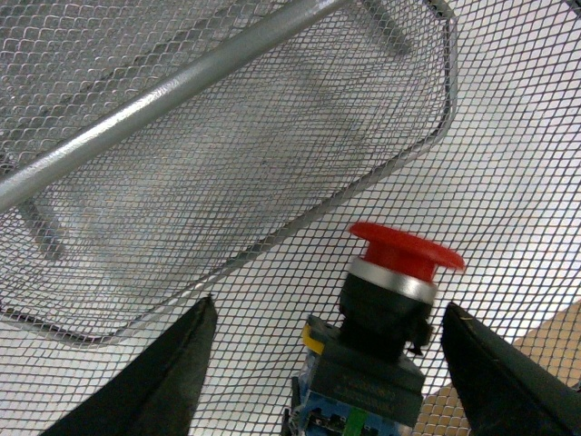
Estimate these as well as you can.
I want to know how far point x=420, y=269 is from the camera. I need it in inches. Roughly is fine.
4 in.
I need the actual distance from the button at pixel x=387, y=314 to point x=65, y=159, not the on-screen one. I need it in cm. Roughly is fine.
10 cm.
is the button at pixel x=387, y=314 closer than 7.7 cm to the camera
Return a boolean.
False
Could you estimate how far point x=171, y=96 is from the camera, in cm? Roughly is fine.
11 cm.
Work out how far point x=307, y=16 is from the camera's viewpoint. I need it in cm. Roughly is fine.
10 cm.
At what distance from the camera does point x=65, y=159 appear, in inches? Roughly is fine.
4 in.
